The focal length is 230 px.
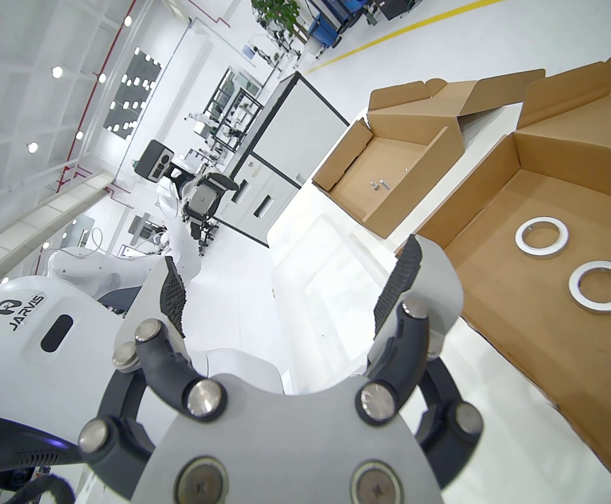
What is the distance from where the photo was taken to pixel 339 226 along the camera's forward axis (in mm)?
460

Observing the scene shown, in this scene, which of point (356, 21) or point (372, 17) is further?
point (356, 21)

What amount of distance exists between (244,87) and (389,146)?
5.43m

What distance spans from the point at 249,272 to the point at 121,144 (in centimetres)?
482.7

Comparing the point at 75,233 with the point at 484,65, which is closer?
the point at 484,65

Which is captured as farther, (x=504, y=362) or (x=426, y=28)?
(x=426, y=28)

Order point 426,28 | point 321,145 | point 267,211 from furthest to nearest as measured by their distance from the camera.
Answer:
point 426,28
point 267,211
point 321,145

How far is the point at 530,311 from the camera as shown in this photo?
0.23 meters

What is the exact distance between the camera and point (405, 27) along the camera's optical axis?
2.39m

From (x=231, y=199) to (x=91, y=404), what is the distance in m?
0.87

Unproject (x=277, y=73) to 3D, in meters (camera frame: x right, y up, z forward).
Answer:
(-0.344, 3.681, 4.775)

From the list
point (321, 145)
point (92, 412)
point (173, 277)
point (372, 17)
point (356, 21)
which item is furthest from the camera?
point (356, 21)

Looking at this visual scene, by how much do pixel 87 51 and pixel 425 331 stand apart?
6.07m

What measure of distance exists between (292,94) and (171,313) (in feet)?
3.58

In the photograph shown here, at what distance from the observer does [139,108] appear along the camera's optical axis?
4740 mm

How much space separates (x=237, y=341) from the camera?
2.17m

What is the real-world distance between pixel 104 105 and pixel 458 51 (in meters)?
6.11

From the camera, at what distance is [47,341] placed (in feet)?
1.05

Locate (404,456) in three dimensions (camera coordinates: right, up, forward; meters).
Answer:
(0.024, -0.046, 0.046)

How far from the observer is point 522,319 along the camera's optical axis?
0.752 ft

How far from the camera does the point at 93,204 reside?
16.031 ft

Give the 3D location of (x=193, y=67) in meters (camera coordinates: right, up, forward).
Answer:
(-2.052, 3.671, 4.541)

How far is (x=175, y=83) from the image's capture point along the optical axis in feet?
15.13
